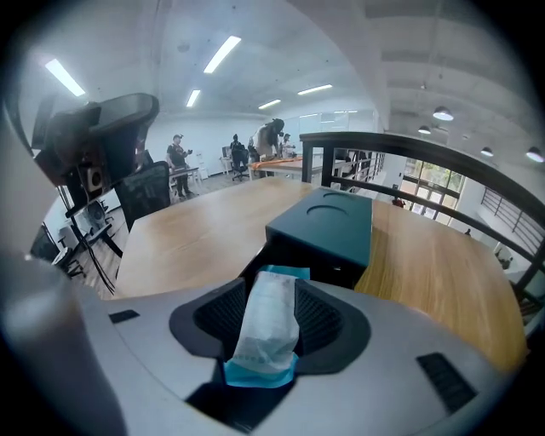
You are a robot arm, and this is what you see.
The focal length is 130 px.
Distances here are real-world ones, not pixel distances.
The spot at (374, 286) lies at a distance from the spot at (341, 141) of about 0.64m.
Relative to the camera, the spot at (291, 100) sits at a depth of 4.63m.
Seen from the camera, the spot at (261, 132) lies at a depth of 1.70m.
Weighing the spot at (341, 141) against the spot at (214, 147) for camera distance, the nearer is the spot at (341, 141).
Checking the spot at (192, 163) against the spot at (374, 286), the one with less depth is the spot at (374, 286).
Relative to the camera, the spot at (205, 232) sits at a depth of 0.33m.
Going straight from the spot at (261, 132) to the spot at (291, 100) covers 5.13m.
